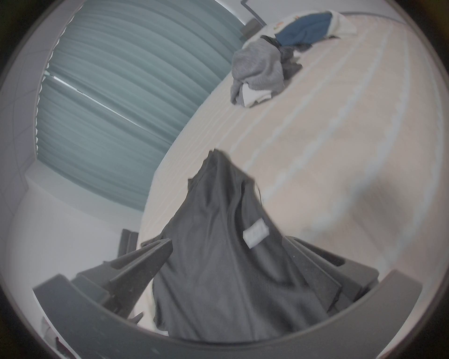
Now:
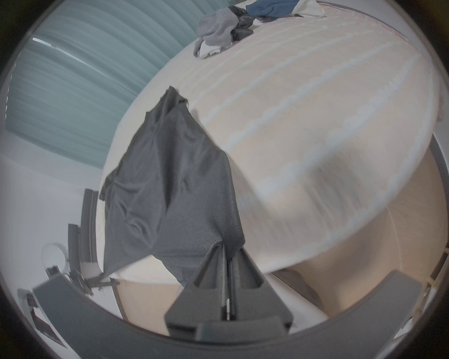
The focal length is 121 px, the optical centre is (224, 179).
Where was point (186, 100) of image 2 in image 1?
[251, 180]
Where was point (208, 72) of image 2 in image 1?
[272, 133]
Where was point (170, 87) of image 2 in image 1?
[216, 150]
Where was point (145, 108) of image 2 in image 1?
[184, 168]
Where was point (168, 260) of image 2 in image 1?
out of view
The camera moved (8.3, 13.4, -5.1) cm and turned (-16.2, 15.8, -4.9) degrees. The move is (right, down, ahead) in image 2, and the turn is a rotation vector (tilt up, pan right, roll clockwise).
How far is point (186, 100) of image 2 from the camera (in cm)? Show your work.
Match in image 1: (251, 180)
Lens distortion: too large to triangulate
Depth by eye ≈ 24.3 cm
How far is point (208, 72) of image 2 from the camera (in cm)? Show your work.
Match in image 1: (272, 133)
Lens distortion: too large to triangulate
Depth by eye ≈ 24.3 cm
